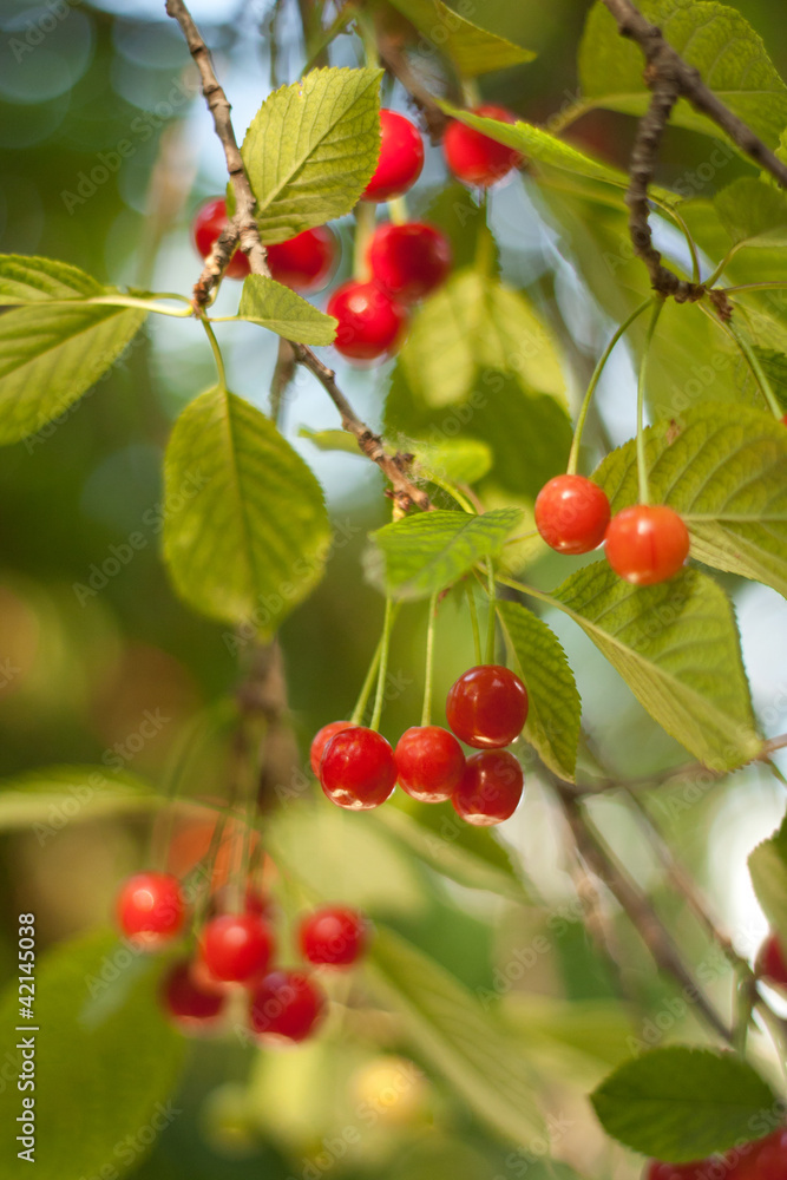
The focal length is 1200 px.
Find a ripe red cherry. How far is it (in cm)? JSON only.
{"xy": [395, 158], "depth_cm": 31.3}
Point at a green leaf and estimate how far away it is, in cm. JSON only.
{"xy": [240, 516], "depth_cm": 30.0}
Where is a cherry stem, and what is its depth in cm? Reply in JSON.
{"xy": [592, 386], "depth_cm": 24.6}
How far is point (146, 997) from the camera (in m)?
0.390
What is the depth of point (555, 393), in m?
0.341
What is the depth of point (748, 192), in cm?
23.6
